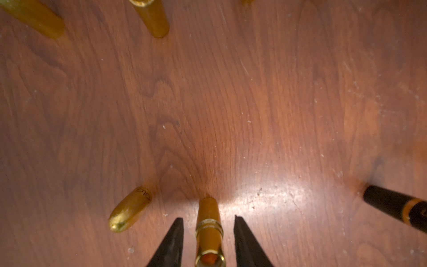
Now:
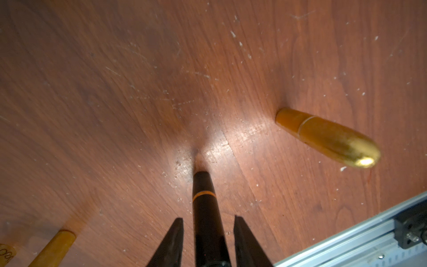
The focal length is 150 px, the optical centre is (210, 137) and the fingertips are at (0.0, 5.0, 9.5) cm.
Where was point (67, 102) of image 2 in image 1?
[298, 76]
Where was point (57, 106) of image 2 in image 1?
[290, 76]
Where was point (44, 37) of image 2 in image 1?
[314, 28]
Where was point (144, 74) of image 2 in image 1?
[369, 77]
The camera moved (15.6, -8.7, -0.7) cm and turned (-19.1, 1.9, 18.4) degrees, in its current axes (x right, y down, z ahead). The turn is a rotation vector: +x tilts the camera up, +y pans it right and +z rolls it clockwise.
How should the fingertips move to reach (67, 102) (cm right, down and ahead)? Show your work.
Same point in image 1: (298, 76)
Lens distortion: small
Corrected for the turn = (298, 76) rotated by (19.1, -1.9, -18.4) degrees = (275, -25)
Parallax in x = 275 - 67 = 208 px
Pixels from centre = 275 - 210 = 65 px
Depth = (focal length * move right - pixels from centre * move ahead) / parallax = (150 * 15.6 - 65 * (-0.7)) / 208 = (2340 - (-45.5)) / 208 = 2385.5 / 208 = 11.5 cm
Right of the camera: about -11.0 cm
Down from the camera: about -2.5 cm
From the fingertips = (right, down, depth) - fingertips = (-11.0, -2.5, 11.5) - (0.0, 5.0, 9.5) = (-11.0, -7.5, 2.0) cm
Between the fingers? no
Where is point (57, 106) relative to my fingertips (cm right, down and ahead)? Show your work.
Same point in image 1: (290, 76)
Lens distortion: small
Corrected for the turn = (290, 76) rotated by (19.1, -1.9, -18.4) degrees = (266, -22)
Parallax in x = 266 - 57 = 209 px
Pixels from centre = 266 - 210 = 56 px
Depth = (focal length * move right - pixels from centre * move ahead) / parallax = (150 * 15.6 - 56 * (-0.7)) / 209 = (2340 - (-39.2)) / 209 = 2379.2 / 209 = 11.4 cm
Right of the camera = (x - centre x) * depth / focal length = (57 - 210) * 11.4 / 150 = -11.6 cm
Down from the camera = (y - centre y) * depth / focal length = (106 - 137) * 11.4 / 150 = -2.4 cm
From the fingertips = (right, down, depth) - fingertips = (-11.6, -2.4, 11.4) - (0.0, 5.0, 9.5) = (-11.6, -7.4, 1.9) cm
Between the fingers? no
